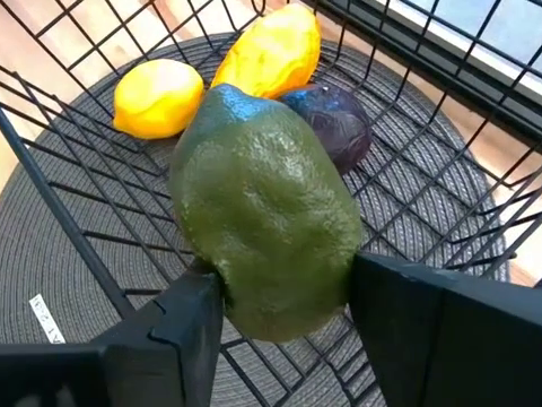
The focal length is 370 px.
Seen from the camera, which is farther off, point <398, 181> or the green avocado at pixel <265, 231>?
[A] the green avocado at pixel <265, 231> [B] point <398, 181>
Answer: B
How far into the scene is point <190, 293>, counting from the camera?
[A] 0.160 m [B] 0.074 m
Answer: B
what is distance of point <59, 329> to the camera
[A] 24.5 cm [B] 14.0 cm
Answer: A
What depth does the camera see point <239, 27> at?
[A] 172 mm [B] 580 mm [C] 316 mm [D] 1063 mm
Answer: C
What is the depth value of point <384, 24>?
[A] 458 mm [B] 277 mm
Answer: B
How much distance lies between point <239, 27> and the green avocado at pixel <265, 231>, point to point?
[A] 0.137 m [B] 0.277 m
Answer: B
